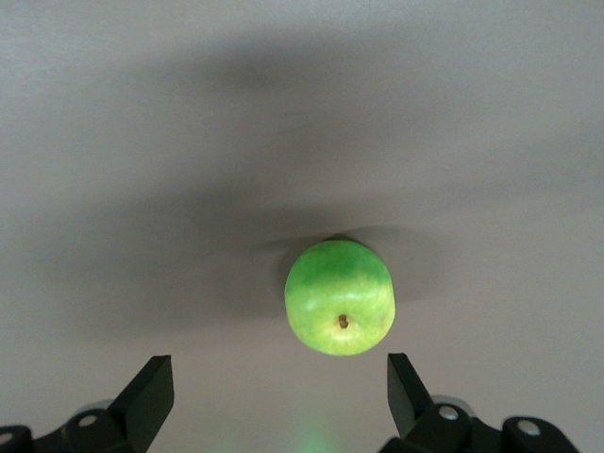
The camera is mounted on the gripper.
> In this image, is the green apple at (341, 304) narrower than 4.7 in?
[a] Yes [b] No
a
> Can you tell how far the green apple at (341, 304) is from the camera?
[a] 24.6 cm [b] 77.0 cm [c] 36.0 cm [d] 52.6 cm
a
